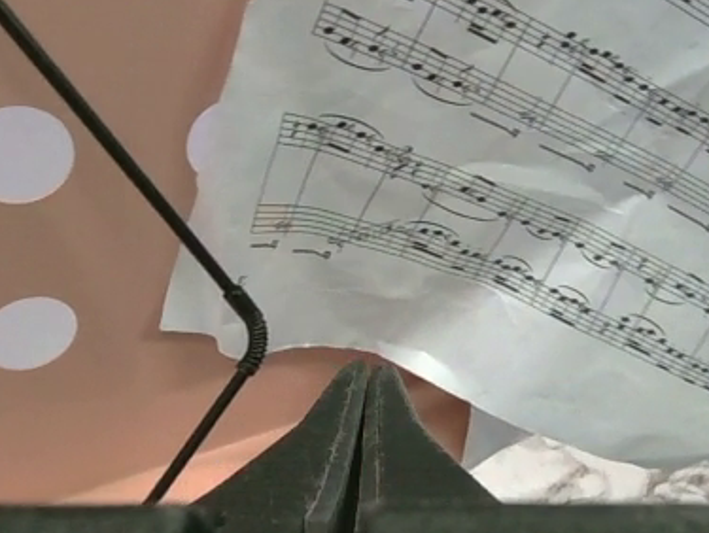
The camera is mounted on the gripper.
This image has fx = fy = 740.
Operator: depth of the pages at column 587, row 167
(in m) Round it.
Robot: 0.19 metres.
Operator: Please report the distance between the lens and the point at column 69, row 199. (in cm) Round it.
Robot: 15 centimetres.
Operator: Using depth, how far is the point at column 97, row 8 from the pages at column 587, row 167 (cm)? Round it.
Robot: 12 centimetres.
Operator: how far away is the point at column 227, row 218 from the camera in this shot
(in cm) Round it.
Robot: 17 centimetres.
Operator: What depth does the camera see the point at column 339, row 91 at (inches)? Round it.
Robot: 7 inches.
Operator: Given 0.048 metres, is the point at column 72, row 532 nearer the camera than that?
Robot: Yes.
